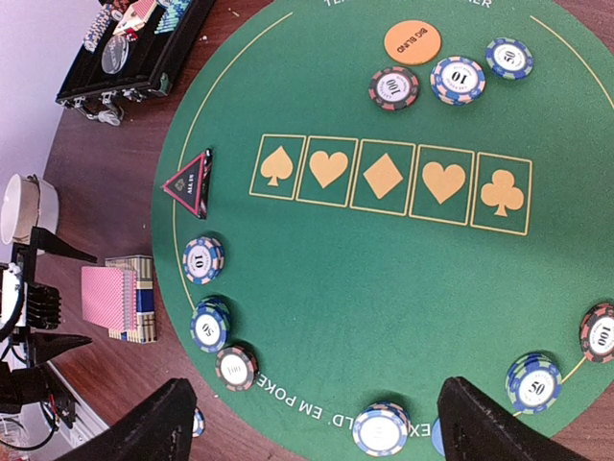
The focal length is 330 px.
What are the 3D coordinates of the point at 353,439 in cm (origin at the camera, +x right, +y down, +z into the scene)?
(3.3, 16.7, 21.9)

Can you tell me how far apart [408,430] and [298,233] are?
0.568ft

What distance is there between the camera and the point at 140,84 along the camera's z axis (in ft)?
1.005

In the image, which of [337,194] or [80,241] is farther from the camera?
[80,241]

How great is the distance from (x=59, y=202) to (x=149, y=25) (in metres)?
0.312

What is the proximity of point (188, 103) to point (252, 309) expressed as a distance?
0.761ft

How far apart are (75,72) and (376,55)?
20.16 inches

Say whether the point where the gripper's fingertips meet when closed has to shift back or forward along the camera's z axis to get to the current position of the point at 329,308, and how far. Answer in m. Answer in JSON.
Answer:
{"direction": "forward", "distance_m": 0.149}

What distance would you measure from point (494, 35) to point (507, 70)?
0.151ft

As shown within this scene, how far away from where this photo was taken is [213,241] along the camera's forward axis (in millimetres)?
277

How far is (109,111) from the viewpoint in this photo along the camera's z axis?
37.6 centimetres

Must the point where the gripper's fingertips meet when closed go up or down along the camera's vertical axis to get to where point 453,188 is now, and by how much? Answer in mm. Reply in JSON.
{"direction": "up", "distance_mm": 83}

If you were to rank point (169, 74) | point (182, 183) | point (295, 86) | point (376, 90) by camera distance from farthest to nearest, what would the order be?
point (169, 74) > point (182, 183) > point (295, 86) > point (376, 90)

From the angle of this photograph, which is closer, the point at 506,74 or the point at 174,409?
the point at 174,409

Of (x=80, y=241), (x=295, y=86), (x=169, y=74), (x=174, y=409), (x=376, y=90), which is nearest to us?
(x=174, y=409)

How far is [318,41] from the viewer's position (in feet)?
0.900

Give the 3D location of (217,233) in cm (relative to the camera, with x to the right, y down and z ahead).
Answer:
(-8.5, 0.5, 28.6)

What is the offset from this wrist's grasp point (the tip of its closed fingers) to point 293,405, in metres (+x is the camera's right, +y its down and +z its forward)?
(-0.017, 0.091, 0.149)

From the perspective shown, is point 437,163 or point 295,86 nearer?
point 437,163

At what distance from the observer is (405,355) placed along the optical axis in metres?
0.216

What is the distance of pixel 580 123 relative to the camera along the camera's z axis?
184 mm

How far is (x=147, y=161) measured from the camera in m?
0.341

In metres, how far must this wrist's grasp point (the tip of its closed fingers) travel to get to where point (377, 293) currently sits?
0.145

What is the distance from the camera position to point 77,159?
41.5cm

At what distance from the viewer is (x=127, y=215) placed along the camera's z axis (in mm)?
344

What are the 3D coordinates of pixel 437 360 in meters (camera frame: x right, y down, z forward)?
(0.090, 0.094, 0.207)

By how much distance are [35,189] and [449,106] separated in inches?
22.19
